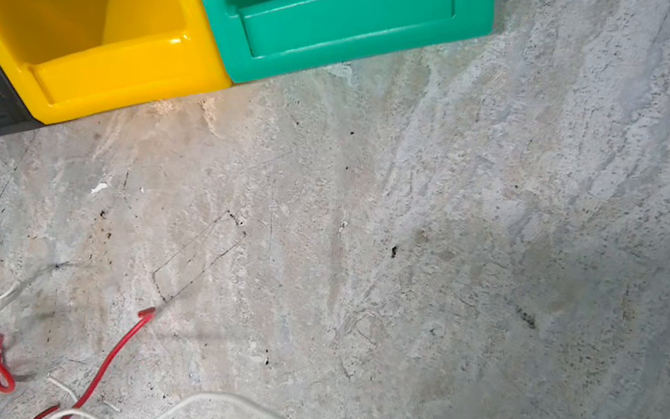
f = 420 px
How far off is point [170, 119] from whoever took this picture?
Options: 45 cm | 25 cm
Answer: 25 cm
How far off is point [596, 60] from whoever took this picture?
Options: 142 cm | 19 cm | 37 cm | 73 cm
Answer: 19 cm
How far off is point [465, 335] from whoever took this picture?
Options: 18 cm | 10 cm | 6 cm
Answer: 18 cm
How far off is point [562, 367] from whoever took this picture?
Options: 16 cm | 7 cm | 4 cm | 11 cm
Answer: 16 cm
How far off is point [592, 197] from whoever took this picture?
Options: 33 cm | 18 cm | 9 cm | 63 cm
Answer: 18 cm
How far off is point [31, 14] from whoever took this picture?
Options: 23 cm | 34 cm
Answer: 23 cm
